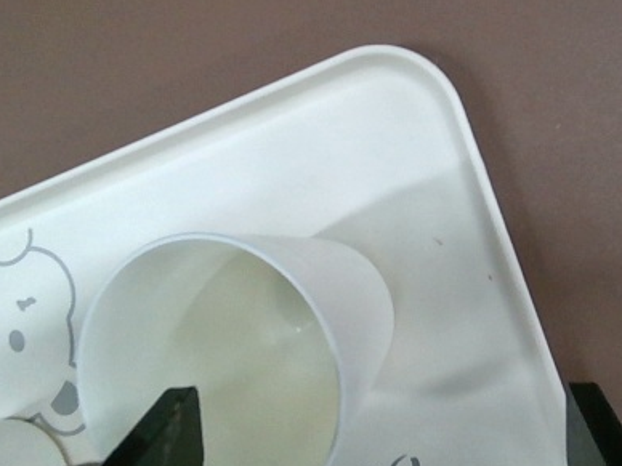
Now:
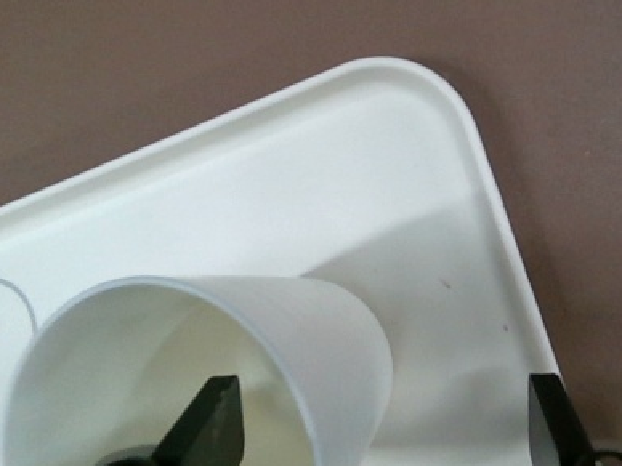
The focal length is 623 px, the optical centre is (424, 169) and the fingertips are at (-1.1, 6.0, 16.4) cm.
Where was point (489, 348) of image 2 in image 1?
[477, 295]
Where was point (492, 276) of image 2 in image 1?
[479, 235]
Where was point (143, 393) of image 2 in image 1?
[183, 340]
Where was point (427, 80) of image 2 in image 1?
[418, 65]
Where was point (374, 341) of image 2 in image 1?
[378, 290]
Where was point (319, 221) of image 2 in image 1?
[327, 189]
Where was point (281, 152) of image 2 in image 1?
[290, 130]
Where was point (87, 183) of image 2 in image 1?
[115, 161]
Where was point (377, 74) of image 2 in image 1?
[374, 60]
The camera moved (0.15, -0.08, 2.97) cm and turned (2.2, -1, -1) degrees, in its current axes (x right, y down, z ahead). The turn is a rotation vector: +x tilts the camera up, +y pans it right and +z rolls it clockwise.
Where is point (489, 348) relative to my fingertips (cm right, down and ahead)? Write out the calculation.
Match in image 1: (477, 295)
Lens distortion: small
Without the rotation = (477, 295) rotated by (-2.2, 1, 1) degrees = (486, 321)
Shift in y = 321 - 348 = -27 px
Pixels from centre = 321 - 169 = 152 px
Depth = (focal length * move down - pixels from centre * move ahead) / shift = (623 * (-0.08) - 152 * 2.97) / (-27) = (-49.84 - 451.44) / (-27) = -501.28 / (-27) = 18.6 cm
Right of the camera = (x - centre x) * depth / focal length = (489 - 424) * 18.6 / 623 = 1.9 cm
Down from the camera = (y - centre y) * depth / focal length = (348 - 169) * 18.6 / 623 = 5.3 cm
Offset = (right, down, depth) - fingertips = (1.9, 5.3, 18.6) - (-1.1, 6.0, 16.4) = (3.0, -0.7, 2.2) cm
Between the fingers? no
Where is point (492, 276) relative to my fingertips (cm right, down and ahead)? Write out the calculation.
Match in image 1: (479, 235)
Lens distortion: small, but the shift is too small to rely on once the turn is undone
Estimated depth ~ 19.3 cm
Right of the camera = (x - centre x) * depth / focal length = (492 - 424) * 19.3 / 623 = 2.1 cm
Down from the camera = (y - centre y) * depth / focal length = (276 - 169) * 19.3 / 623 = 3.3 cm
Offset = (right, down, depth) - fingertips = (2.1, 3.3, 19.3) - (-1.1, 6.0, 16.4) = (3.2, -2.7, 2.9) cm
Between the fingers? no
